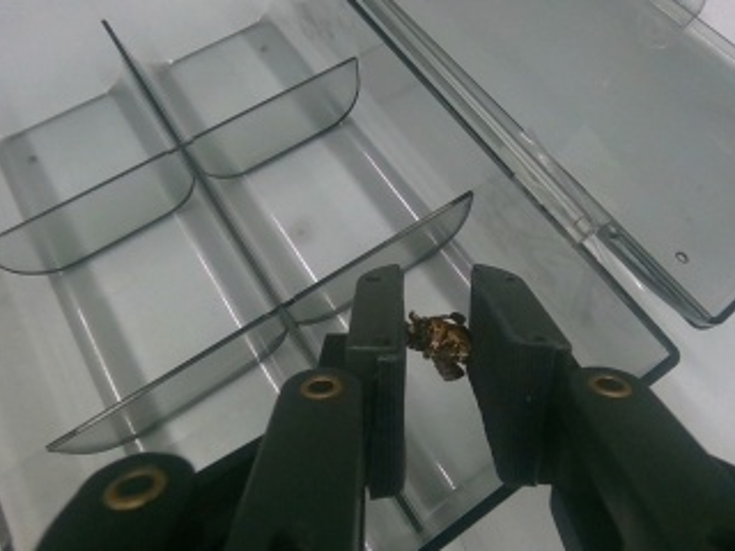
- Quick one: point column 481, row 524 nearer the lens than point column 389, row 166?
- Yes.
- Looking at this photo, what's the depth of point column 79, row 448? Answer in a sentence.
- The camera is 121 mm from point column 79, row 448.
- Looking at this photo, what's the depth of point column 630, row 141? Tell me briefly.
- Roughly 170 mm from the viewpoint.
